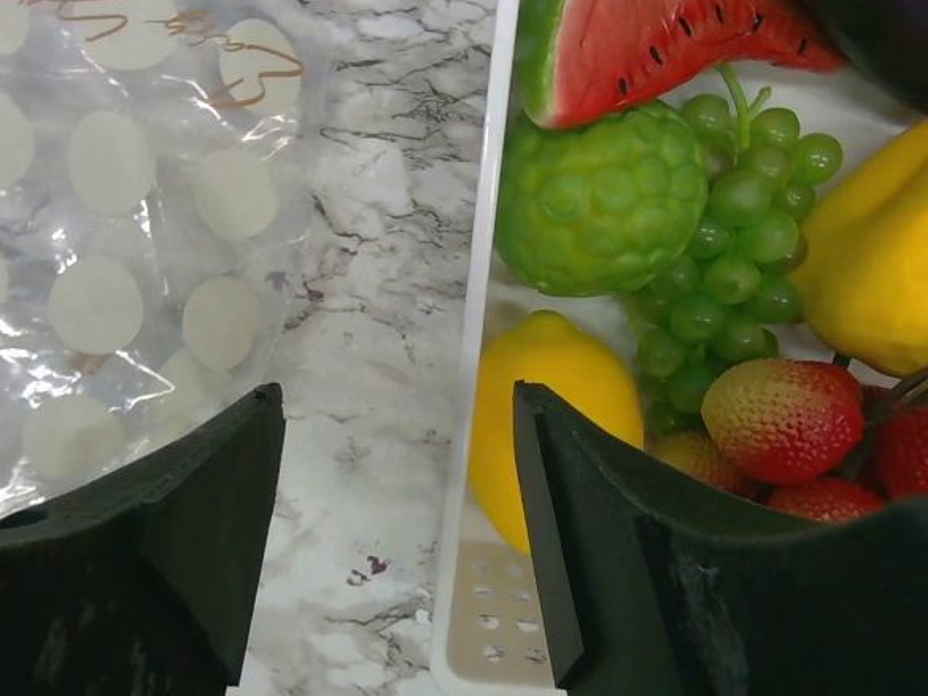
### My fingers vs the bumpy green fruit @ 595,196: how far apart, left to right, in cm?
Around 5.6 cm right.

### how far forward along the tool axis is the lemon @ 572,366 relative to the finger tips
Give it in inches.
Around 1.6 in to go.

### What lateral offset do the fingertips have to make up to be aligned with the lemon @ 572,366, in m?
My estimate is 0.056 m right.

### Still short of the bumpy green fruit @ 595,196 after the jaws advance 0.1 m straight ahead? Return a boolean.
False

